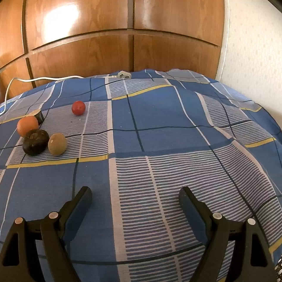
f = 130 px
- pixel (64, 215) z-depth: 61 millimetres.
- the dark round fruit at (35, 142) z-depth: 135 millimetres.
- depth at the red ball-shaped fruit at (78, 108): 207 millimetres.
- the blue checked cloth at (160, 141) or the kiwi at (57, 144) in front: The kiwi.
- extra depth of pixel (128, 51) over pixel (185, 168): 251 millimetres.
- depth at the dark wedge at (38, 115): 191 millimetres.
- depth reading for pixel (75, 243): 72 millimetres.
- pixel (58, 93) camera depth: 294 millimetres.
